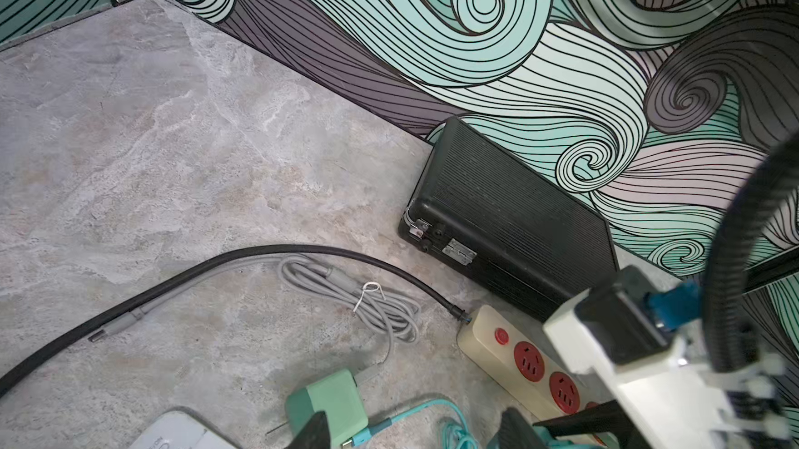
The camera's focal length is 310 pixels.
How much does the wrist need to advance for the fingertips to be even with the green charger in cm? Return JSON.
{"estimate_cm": 8.2}
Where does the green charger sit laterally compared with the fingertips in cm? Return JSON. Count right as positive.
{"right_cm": -5.8}
